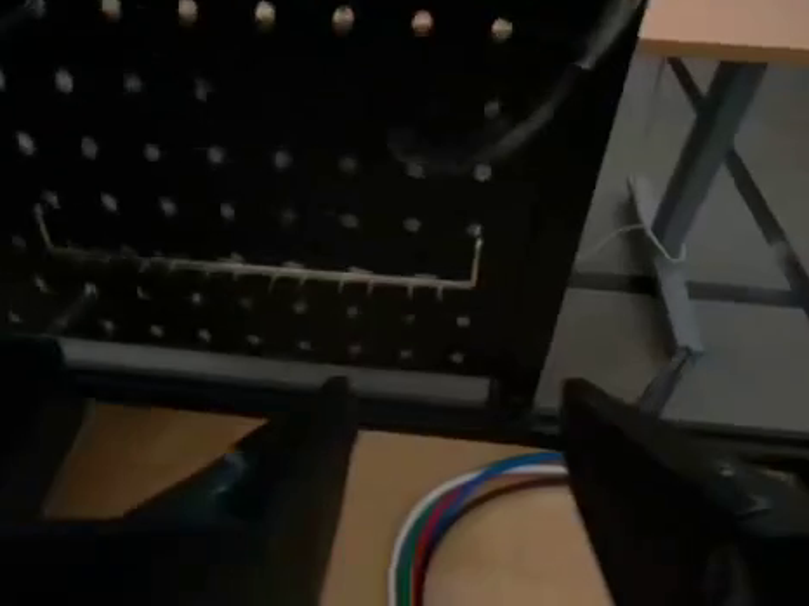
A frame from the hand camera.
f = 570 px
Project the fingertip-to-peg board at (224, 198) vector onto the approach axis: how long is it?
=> Approx. 18.6cm.
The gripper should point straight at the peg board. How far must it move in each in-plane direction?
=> Translate 10.2cm left and 0.2cm up.
